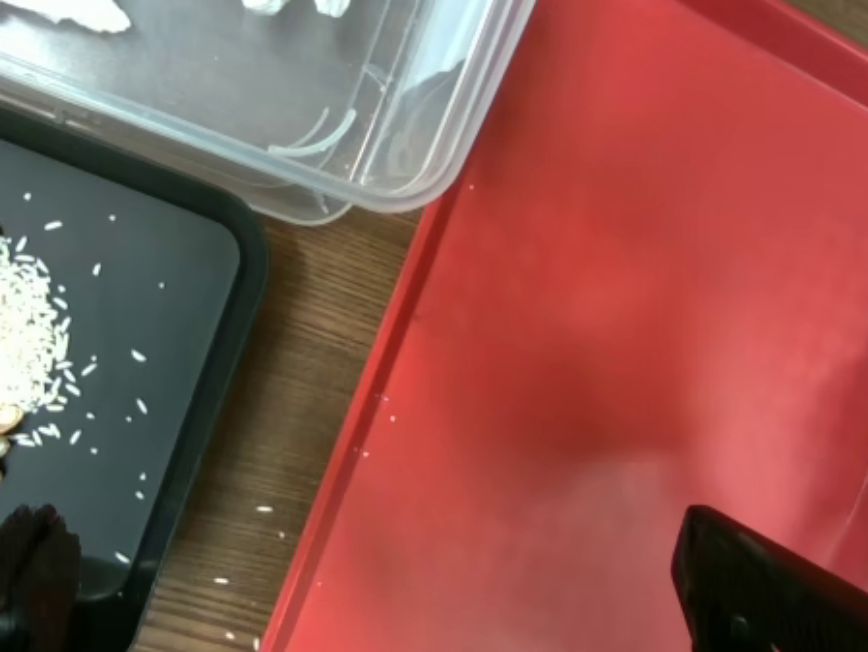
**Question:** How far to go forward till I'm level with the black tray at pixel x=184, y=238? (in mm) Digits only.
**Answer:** 167

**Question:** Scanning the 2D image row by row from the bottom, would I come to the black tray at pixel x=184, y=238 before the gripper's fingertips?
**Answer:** no

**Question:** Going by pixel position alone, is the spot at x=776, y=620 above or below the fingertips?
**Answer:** below

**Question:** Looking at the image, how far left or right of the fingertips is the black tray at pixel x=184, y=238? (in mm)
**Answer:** left: 76

